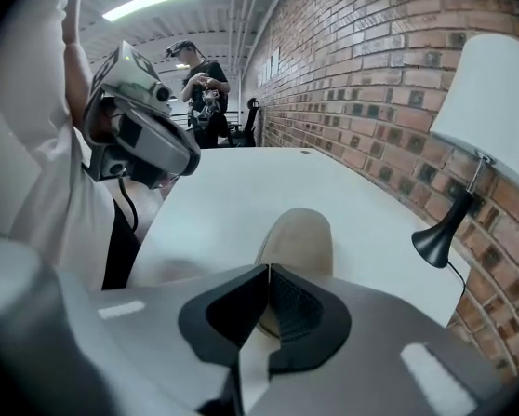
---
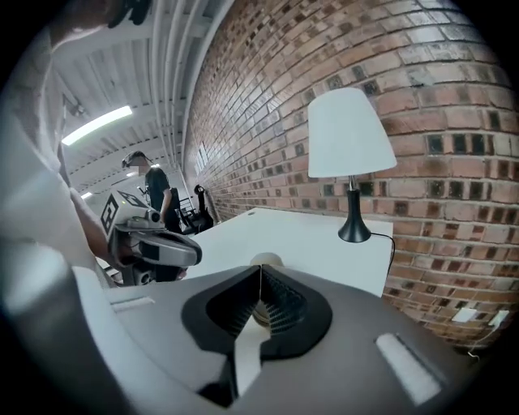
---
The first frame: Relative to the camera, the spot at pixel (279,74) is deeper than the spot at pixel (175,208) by 73.8 centimeters.
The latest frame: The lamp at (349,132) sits 17.9 centimeters from the camera.
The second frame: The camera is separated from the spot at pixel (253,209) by 88.8 centimeters.
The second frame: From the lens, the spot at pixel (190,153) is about 247.9 centimeters away.
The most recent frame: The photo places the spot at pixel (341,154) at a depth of 19.6 centimeters.
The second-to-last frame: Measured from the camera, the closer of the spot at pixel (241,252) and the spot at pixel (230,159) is the spot at pixel (241,252).
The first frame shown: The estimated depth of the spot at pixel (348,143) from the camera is 46.5 centimeters.
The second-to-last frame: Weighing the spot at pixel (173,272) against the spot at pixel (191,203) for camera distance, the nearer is the spot at pixel (173,272).
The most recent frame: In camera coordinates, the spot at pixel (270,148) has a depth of 60.2 centimeters.
